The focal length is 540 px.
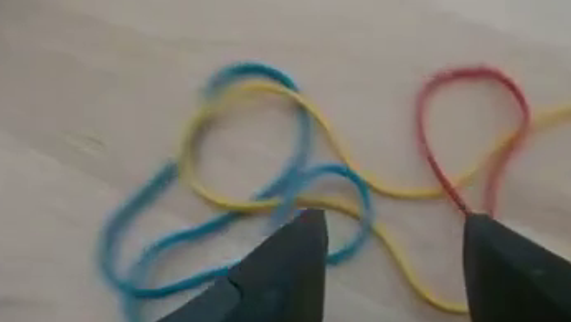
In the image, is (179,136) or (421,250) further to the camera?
(179,136)

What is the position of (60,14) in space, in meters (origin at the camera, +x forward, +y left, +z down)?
(0.185, 0.074, -0.049)

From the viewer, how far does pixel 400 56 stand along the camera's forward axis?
0.553 ft

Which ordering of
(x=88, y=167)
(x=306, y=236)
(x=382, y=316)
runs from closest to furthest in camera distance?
(x=306, y=236)
(x=382, y=316)
(x=88, y=167)

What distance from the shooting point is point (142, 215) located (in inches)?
6.03

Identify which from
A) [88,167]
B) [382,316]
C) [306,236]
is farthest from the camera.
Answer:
[88,167]

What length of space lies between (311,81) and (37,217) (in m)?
0.09

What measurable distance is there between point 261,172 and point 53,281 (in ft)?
0.20

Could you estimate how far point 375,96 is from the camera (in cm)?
16.3

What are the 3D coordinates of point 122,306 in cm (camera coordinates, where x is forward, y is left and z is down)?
(14.3, 4.1, 3.7)

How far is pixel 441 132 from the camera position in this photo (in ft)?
0.51

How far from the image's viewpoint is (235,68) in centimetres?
17.1

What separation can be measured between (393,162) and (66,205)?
9.2cm

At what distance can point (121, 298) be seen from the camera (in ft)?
0.47

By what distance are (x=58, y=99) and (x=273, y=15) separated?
0.07 metres

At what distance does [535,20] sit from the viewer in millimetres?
171

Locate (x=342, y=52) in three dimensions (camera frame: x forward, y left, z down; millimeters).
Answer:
(171, -19, -35)

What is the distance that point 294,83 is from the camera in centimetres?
16.6

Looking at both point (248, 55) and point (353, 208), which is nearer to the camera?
point (353, 208)

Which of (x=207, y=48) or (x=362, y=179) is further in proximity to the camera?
(x=207, y=48)

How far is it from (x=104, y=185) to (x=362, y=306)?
79mm

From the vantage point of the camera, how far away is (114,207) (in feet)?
0.51
